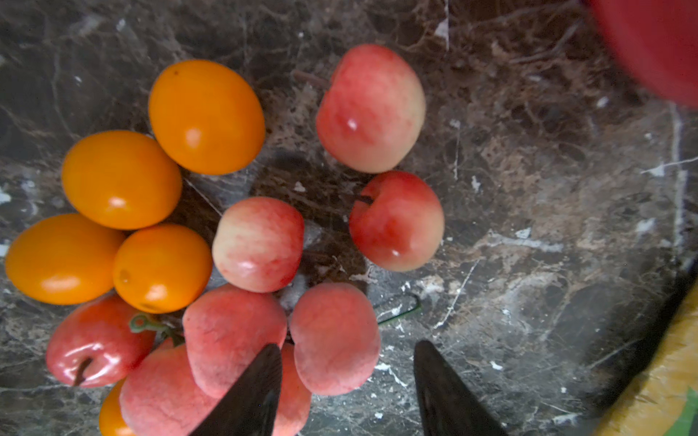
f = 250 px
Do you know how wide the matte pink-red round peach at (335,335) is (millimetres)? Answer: The physical width of the matte pink-red round peach at (335,335) comes out to 33 mm.
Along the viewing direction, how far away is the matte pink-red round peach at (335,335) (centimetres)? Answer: Measured from the camera, the matte pink-red round peach at (335,335) is 9.0 cm away.
